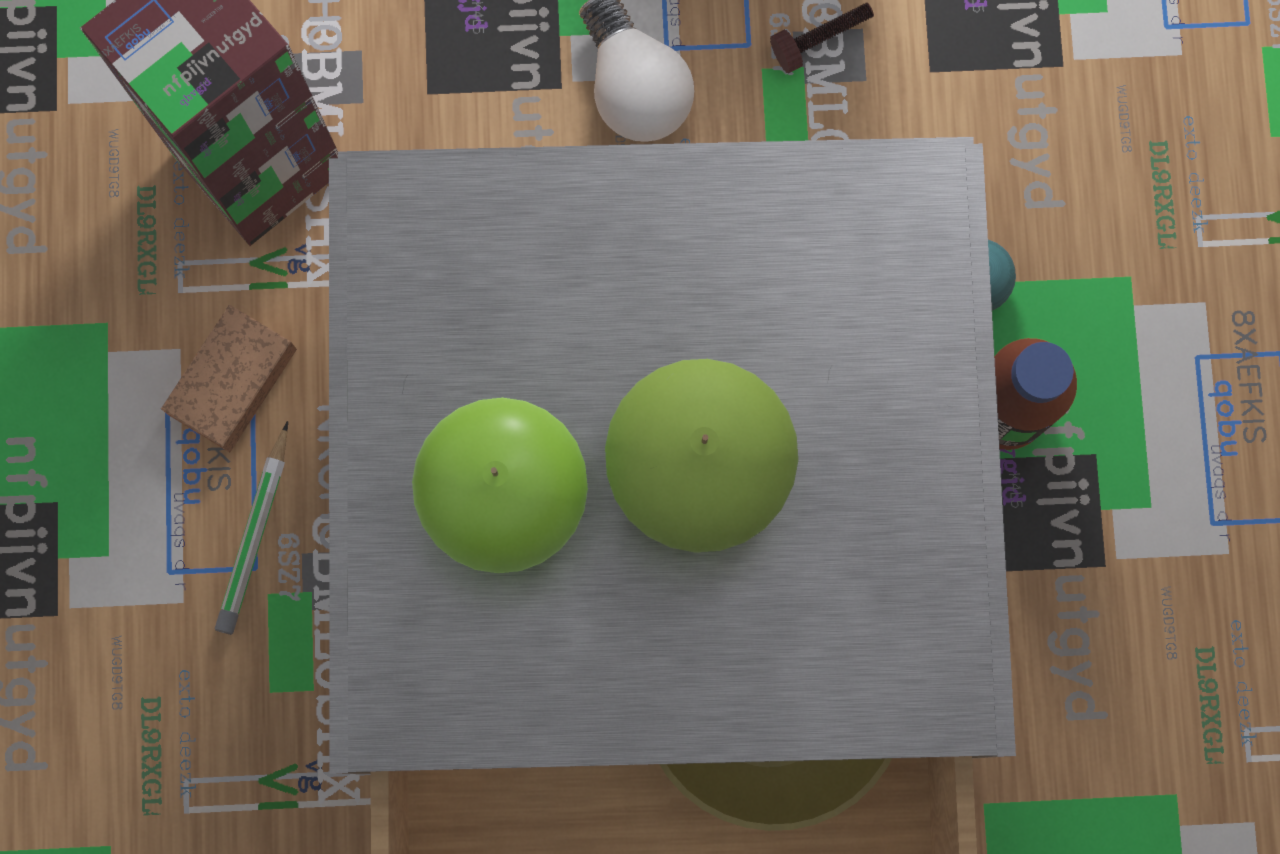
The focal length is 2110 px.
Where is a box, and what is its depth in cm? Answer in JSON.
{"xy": [221, 102], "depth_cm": 101.9}
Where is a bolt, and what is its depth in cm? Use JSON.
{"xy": [806, 41], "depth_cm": 122.5}
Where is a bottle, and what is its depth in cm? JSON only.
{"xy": [1031, 390], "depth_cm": 109.3}
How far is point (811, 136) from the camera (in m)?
1.232
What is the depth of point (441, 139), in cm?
123.0
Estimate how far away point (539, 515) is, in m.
0.878
